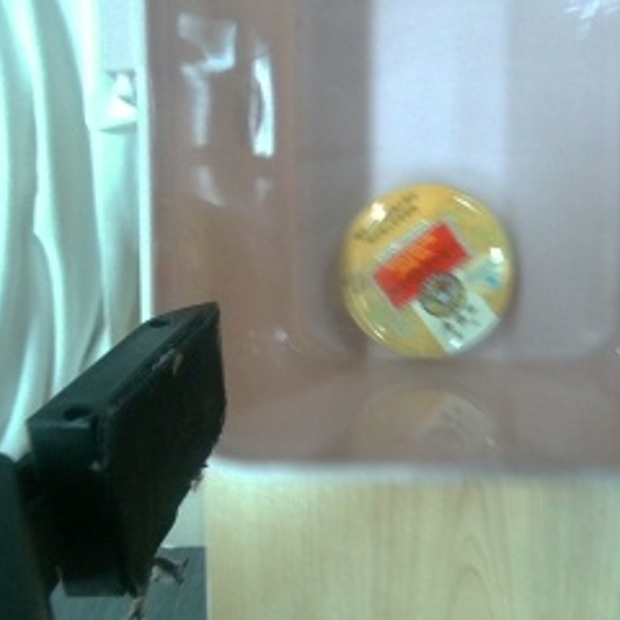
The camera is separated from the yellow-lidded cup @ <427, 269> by 248 mm.
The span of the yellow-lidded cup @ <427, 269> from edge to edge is 75 mm.
